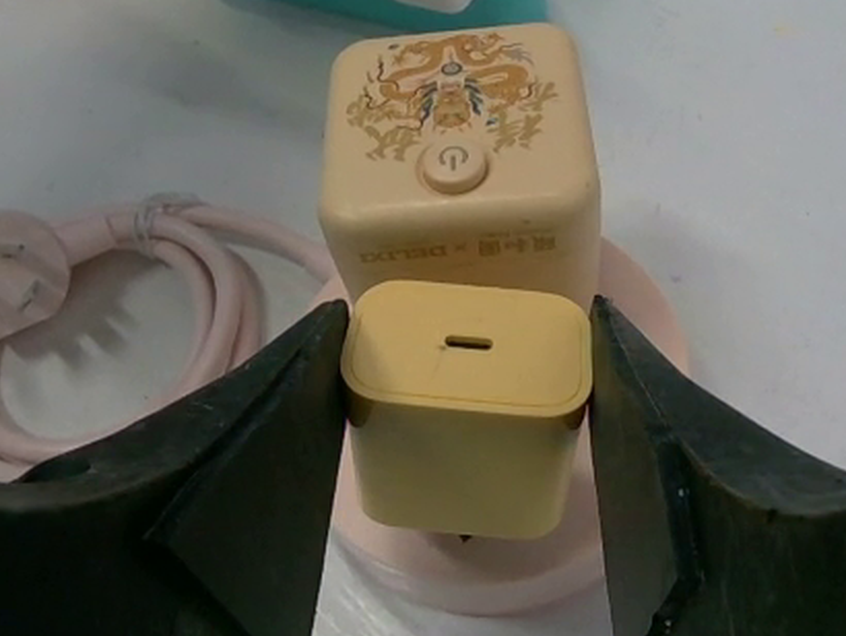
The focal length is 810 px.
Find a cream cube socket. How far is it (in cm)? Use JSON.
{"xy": [459, 157], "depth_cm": 16.0}
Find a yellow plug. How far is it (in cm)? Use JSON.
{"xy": [465, 354], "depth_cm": 13.7}
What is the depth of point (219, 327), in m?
0.235
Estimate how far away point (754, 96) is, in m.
0.286
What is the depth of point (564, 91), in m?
0.172
